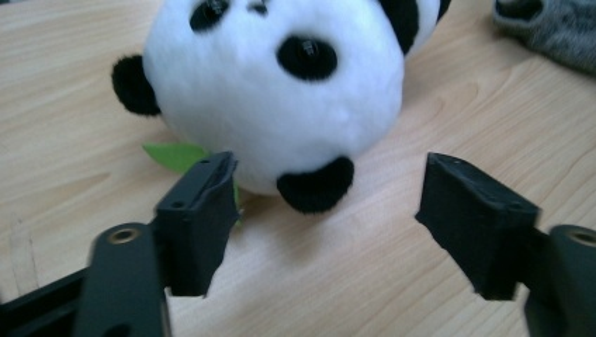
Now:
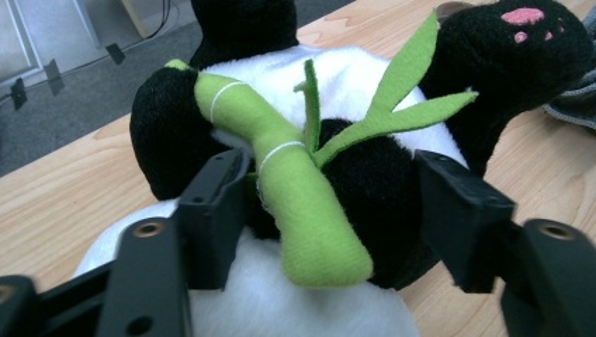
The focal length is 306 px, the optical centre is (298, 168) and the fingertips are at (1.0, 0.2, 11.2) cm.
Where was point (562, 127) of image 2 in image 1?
[504, 37]
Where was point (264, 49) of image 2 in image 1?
out of view
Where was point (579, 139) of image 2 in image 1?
[514, 46]
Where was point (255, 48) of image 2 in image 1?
out of view
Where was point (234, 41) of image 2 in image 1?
out of view
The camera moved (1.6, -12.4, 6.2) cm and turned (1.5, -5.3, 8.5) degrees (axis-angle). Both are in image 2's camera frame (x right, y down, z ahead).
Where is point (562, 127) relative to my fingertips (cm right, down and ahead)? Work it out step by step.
In image 1: (504, 37)
Lens distortion: small
With the camera's turn undone = (504, 37) rotated by (-1.5, 5.3, -8.5) degrees = (522, 5)
Disparity in y = 5 - 127 = -122 px
Pixels from centre = 5 - 168 = -163 px
Depth = (focal length * move down - pixels from centre * move ahead) / disparity = (306 * (-12.4) - (-163) * 6.2) / (-122) = (-3794.4 - (-1010.6)) / (-122) = -2783.8 / (-122) = 22.8 cm
Right of the camera: about 20.0 cm
Down from the camera: about -3.1 cm
Offset = (right, down, depth) - fingertips = (20.0, -3.1, 22.8) - (1.0, 0.2, 11.2) = (19.0, -3.3, 11.6) cm
Between the fingers? no
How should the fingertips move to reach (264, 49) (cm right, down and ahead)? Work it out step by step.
In image 1: out of view, so can't triangulate
Depth by eye: about 12.3 cm
Right of the camera = (x - centre x) * depth / focal length = (264 - 298) * 12.3 / 306 = -1.4 cm
Down from the camera = (y - centre y) * depth / focal length = (49 - 168) * 12.3 / 306 = -4.8 cm
Offset = (right, down, depth) - fingertips = (-1.4, -4.8, 12.3) - (1.0, 0.2, 11.2) = (-2.4, -5.0, 1.1) cm
Between the fingers? no
